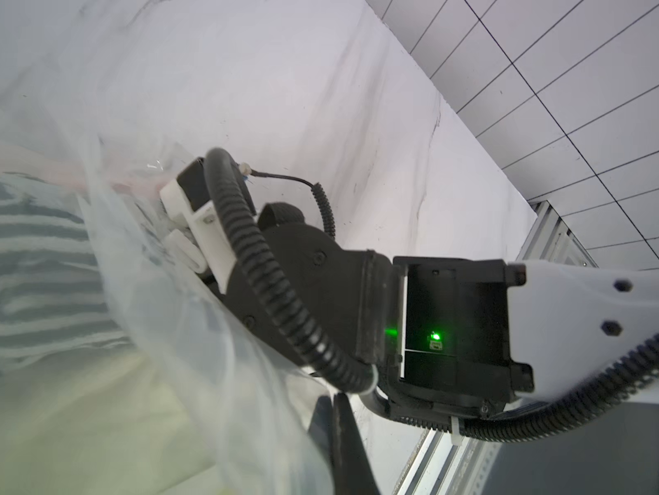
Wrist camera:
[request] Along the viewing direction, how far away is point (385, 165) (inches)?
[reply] 16.6
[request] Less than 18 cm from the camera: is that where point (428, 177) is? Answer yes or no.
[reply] No.
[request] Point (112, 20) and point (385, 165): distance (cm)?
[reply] 37.8
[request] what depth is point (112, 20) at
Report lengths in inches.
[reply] 12.3
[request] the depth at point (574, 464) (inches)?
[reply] 17.1
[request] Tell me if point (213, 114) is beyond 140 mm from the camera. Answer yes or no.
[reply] Yes.
